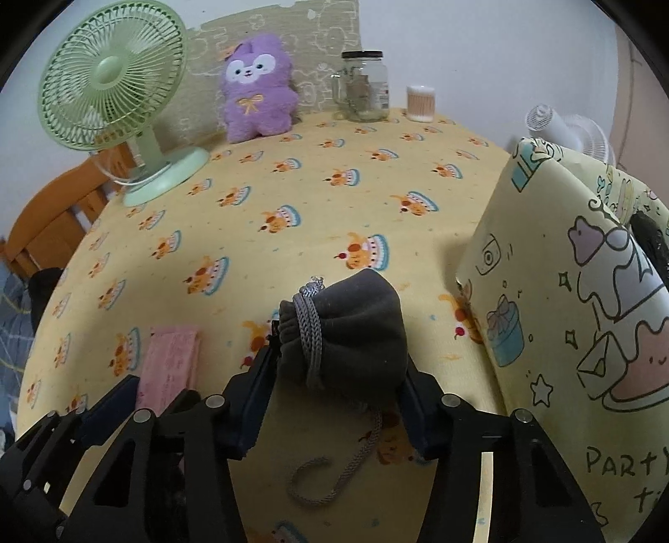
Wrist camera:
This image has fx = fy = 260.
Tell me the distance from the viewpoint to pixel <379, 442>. About 4 in.
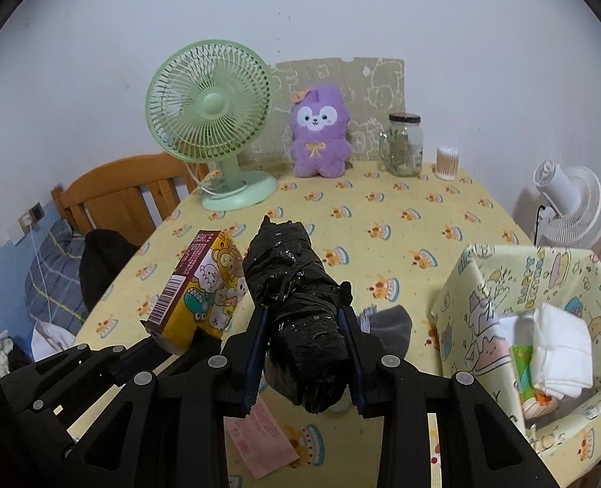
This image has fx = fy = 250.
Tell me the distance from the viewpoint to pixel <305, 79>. About 20 in.
